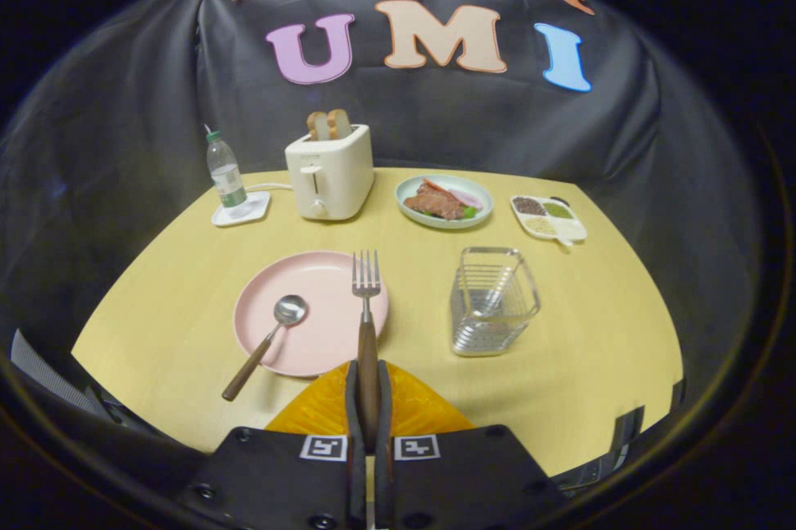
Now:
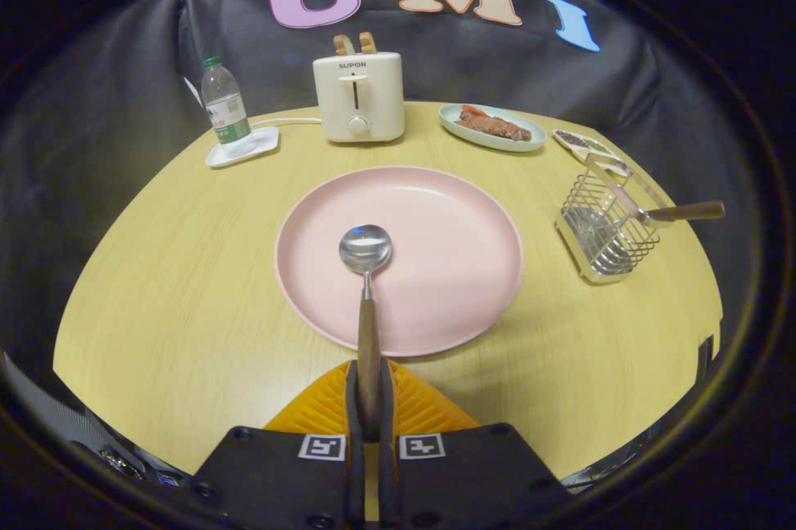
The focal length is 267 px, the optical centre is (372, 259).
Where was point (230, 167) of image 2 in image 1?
[229, 227]
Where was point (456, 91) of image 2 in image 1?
[435, 151]
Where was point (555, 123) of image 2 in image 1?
[526, 184]
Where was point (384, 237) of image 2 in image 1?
[303, 305]
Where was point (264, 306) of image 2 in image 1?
[228, 338]
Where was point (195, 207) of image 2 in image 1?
[199, 260]
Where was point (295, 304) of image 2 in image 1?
[239, 341]
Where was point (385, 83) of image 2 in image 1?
[338, 171]
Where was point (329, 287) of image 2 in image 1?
[264, 333]
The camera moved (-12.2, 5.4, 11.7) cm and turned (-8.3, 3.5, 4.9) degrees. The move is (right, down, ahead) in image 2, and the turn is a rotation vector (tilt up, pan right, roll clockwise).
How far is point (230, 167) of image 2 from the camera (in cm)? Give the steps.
Same point in image 1: (229, 227)
Lens distortion: too large to triangulate
Depth by eye ≈ 39.0 cm
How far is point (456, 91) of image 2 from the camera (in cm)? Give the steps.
Same point in image 1: (435, 151)
Lens distortion: too large to triangulate
Depth by eye ≈ 58.5 cm
